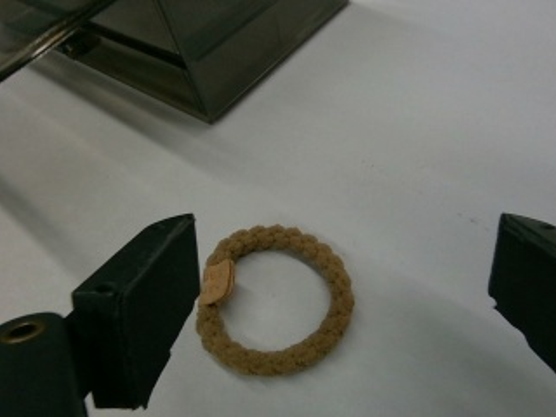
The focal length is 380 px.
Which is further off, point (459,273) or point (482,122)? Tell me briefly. Point (482,122) is the more distant one.
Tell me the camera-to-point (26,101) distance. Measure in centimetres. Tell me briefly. Its depth is about 24.4 centimeters.
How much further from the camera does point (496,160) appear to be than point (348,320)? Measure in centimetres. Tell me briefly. My estimate is 3.2 centimeters.
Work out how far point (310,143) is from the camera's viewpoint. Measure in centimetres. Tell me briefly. 17.9 centimeters.
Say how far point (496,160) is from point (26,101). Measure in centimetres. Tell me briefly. I'd say 26.6 centimeters.
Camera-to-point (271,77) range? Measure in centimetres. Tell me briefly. About 21.3 centimeters.
